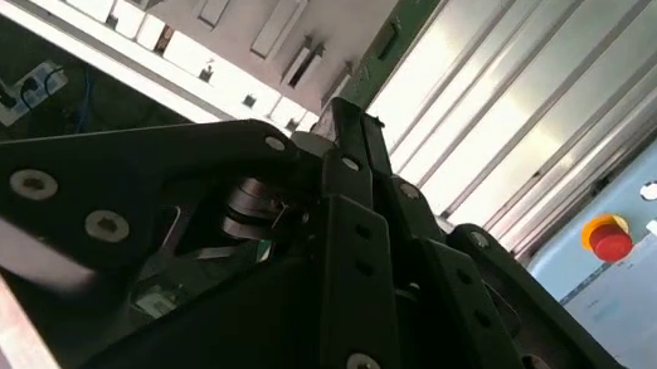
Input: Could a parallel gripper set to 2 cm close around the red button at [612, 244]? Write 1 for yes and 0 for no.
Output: 0
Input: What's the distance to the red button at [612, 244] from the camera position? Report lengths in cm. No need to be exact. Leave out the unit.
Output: 39
